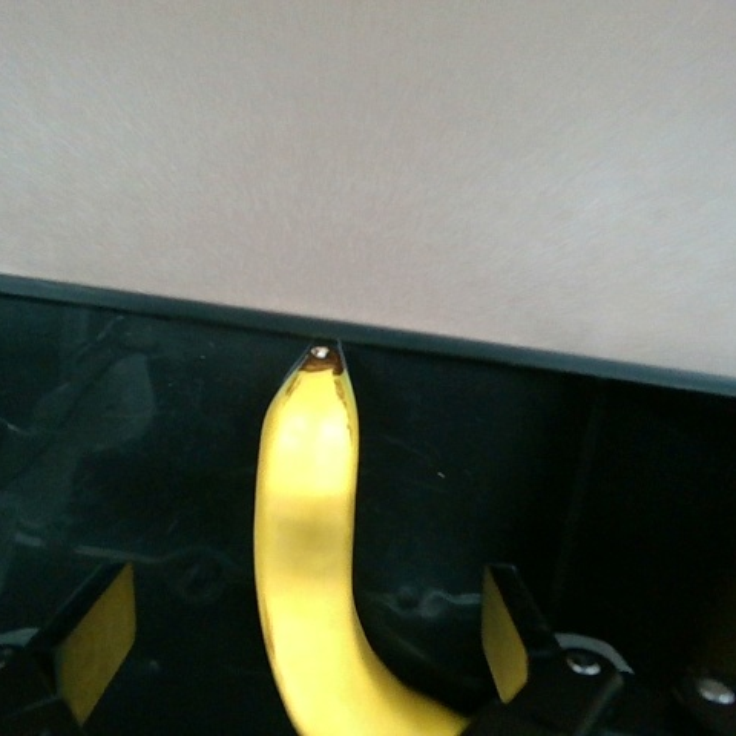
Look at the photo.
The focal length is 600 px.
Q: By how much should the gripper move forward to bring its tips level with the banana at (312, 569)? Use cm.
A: 3.5 cm.
